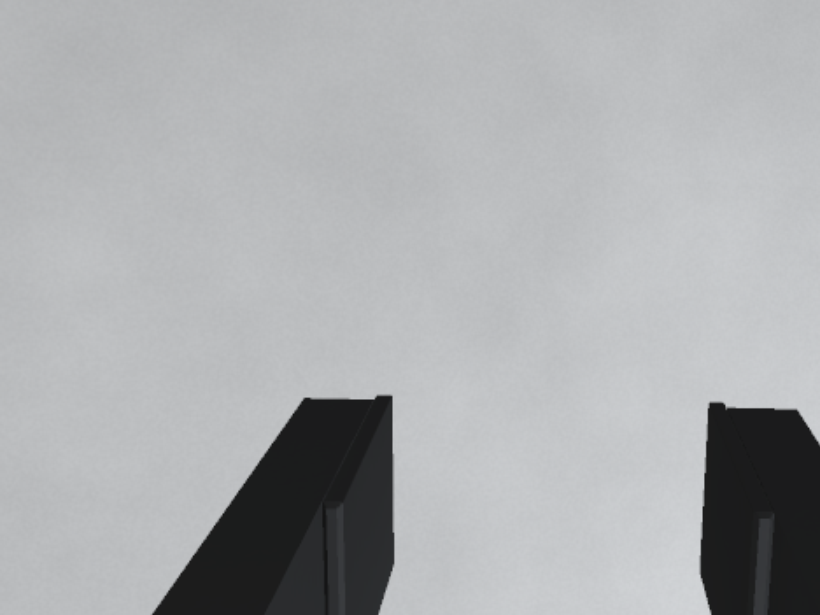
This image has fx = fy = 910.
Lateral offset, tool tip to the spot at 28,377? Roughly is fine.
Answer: Left 10 cm
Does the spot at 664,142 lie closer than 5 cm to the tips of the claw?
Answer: No
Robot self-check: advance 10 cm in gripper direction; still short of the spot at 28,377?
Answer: No
